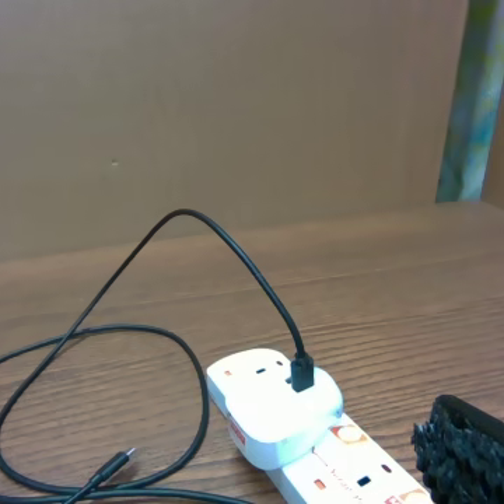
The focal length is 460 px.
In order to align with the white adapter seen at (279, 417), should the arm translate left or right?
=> right
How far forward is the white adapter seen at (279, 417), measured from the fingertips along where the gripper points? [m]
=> roughly 0.129 m
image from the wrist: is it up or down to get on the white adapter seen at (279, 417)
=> down
